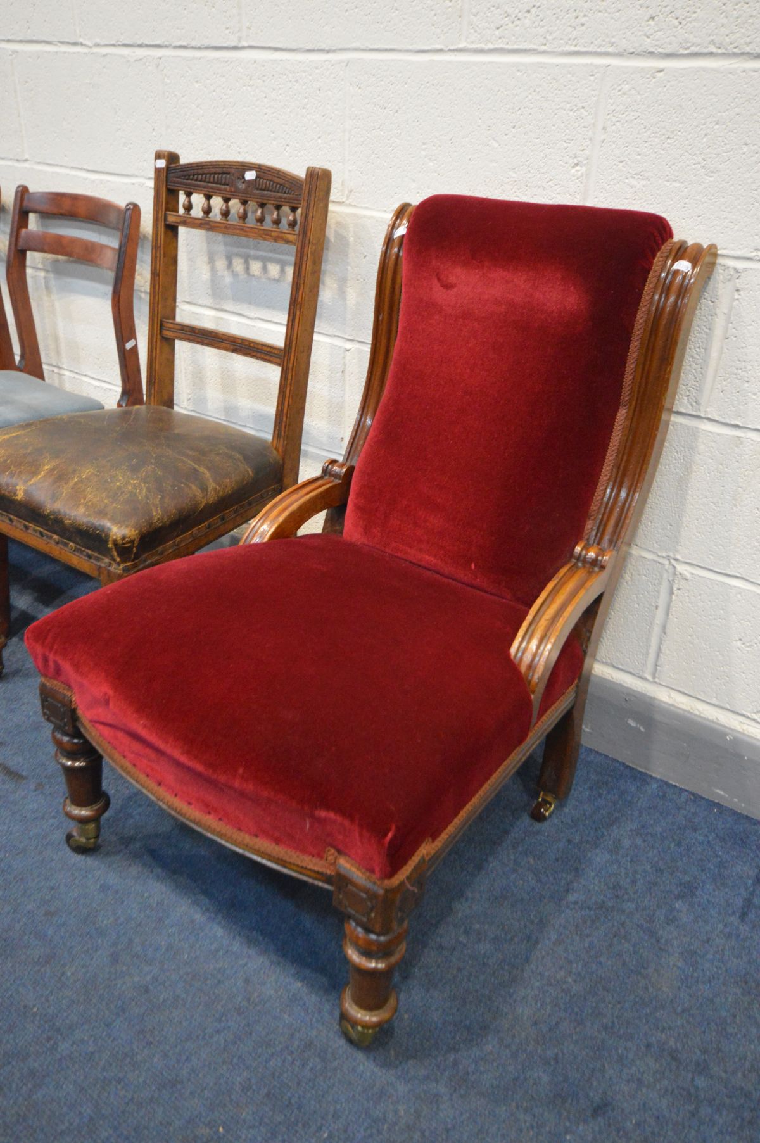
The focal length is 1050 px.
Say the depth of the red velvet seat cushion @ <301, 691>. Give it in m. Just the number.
1.2
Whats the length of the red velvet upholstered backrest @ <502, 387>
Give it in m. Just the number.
0.5
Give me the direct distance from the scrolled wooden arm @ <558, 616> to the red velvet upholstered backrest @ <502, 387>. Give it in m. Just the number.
0.3
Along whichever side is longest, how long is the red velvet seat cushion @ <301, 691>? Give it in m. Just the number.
0.6
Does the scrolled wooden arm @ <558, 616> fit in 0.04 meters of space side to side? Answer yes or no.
no
